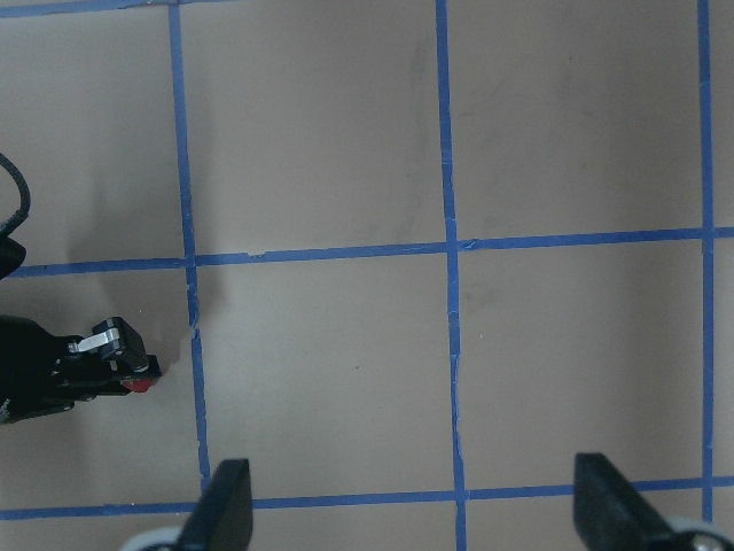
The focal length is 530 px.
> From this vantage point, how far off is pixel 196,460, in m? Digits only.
0.504
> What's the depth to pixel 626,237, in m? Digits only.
0.487
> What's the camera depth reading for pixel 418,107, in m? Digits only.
0.481
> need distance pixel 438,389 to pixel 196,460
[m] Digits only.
0.239
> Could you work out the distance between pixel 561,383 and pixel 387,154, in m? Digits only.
0.267
